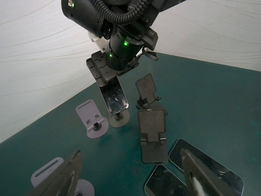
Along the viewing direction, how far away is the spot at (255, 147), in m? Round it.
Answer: 0.29 meters
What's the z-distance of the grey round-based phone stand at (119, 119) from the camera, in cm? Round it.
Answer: 42 centimeters
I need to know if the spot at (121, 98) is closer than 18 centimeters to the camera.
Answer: No
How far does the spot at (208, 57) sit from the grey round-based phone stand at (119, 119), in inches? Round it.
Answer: 24 inches
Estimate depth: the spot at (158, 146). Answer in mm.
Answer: 321 millimeters
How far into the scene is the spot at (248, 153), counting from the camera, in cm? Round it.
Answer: 28 centimeters
